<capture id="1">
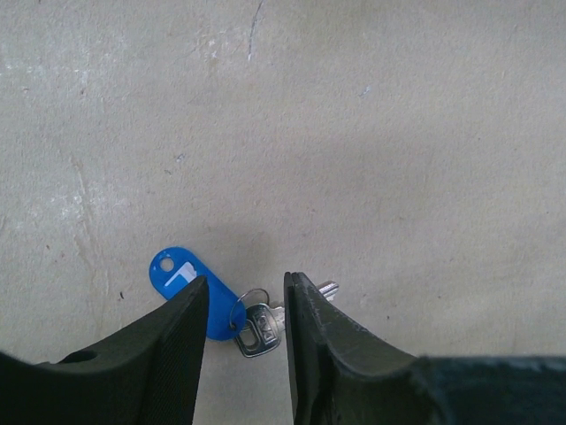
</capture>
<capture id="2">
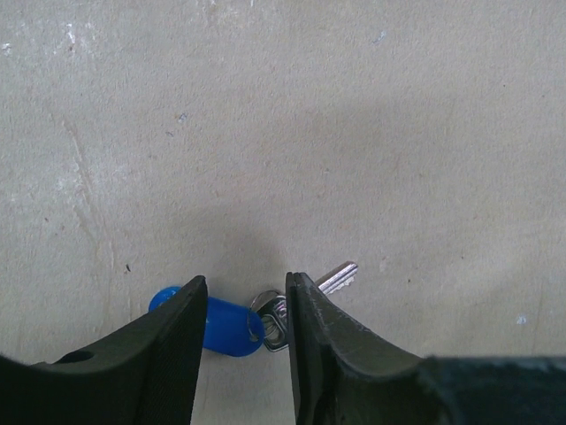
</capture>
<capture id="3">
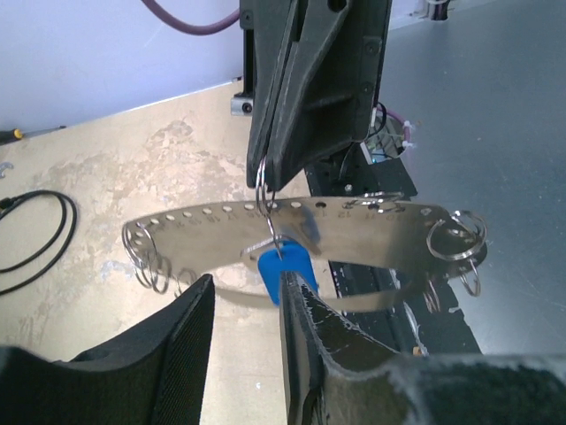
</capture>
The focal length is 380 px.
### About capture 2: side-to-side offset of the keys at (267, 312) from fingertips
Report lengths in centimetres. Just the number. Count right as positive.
0.6

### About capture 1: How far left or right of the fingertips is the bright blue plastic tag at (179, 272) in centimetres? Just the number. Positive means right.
-3.2

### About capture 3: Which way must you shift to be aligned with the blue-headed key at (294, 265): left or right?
right

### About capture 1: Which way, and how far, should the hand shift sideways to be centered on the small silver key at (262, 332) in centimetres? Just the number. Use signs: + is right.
0.4

